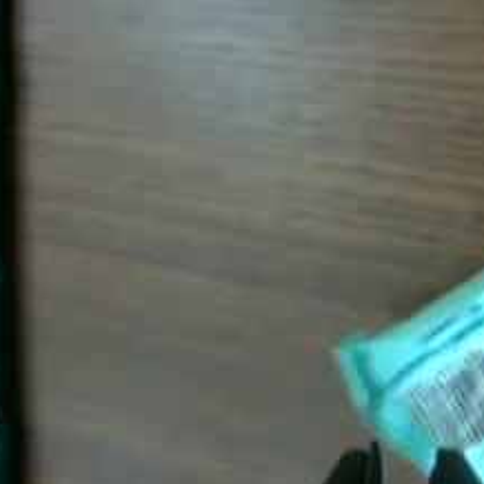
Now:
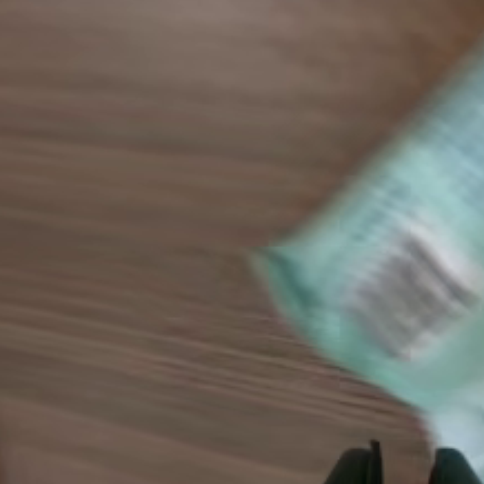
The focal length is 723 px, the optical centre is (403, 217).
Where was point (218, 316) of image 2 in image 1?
[286, 434]
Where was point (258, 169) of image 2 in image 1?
[338, 312]
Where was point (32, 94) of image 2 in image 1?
[139, 224]
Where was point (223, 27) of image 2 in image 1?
[319, 190]
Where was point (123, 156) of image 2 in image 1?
[216, 286]
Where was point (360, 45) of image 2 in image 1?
[439, 220]
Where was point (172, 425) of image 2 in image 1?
out of view
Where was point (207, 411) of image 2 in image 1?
out of view
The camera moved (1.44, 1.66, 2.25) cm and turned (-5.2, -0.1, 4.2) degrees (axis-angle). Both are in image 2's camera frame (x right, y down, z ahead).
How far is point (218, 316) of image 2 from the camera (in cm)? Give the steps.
Same point in image 1: (286, 434)
Lens distortion: small
With the camera's turn undone = (286, 434) rotated by (5.2, 0.1, -4.2) degrees = (303, 372)
Shift in x = 303 − 218 = 85 px
Pixels from centre = 303 − 403 = -100 px
Depth = (focal length × move right − pixels from centre × move ahead) / shift = (723 × 1.44 − (-100) × 2.25) / 85 = (1041.12 − (-225)) / 85 = 1266.12 / 85 = 14.9 cm
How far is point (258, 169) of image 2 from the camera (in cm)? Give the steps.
Same point in image 1: (338, 312)
Lens distortion: small
With the camera's turn undone = (338, 312) rotated by (5.2, 0.1, -4.2) degrees = (344, 250)
Shift in x = 344 − 258 = 86 px
Pixels from centre = 344 − 403 = -59 px
Depth = (focal length × move right − pixels from centre × move ahead) / shift = (723 × 1.44 − (-59) × 2.25) / 86 = (1041.12 − (-132.75)) / 86 = 1173.87 / 86 = 13.6 cm
